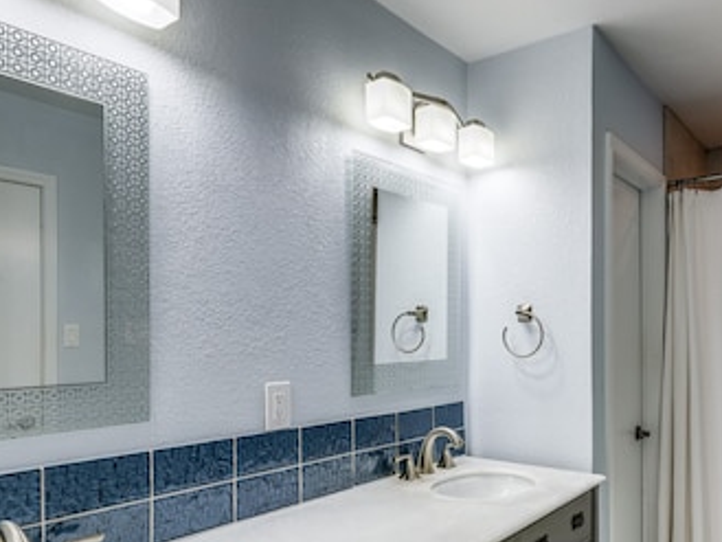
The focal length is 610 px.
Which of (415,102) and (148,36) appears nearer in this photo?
(148,36)

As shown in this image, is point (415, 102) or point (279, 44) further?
point (415, 102)

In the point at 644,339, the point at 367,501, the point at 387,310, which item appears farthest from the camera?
the point at 644,339

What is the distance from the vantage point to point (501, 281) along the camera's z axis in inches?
87.7

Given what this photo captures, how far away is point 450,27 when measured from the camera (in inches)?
86.2

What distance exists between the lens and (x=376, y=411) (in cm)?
189

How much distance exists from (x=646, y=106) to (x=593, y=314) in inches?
43.6

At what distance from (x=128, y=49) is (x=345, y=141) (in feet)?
2.08

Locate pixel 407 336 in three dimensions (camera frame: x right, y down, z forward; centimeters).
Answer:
(16, 23, 202)

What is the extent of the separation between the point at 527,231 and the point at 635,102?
0.79 m

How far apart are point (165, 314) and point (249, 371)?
254 millimetres

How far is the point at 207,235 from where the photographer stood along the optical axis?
1524mm

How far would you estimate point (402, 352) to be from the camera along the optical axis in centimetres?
200

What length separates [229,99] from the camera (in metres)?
1.61

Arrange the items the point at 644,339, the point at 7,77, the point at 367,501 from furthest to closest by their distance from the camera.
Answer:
1. the point at 644,339
2. the point at 367,501
3. the point at 7,77

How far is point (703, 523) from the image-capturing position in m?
2.31

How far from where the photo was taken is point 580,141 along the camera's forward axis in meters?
2.08

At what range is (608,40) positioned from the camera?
7.25ft

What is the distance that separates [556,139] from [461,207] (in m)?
0.42

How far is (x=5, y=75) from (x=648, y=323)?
8.00ft

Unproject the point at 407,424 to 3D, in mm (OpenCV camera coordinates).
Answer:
(160, 516, 1972)

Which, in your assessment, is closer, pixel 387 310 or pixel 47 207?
pixel 47 207

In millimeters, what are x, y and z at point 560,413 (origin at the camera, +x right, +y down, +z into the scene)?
(701, 500, 2001)
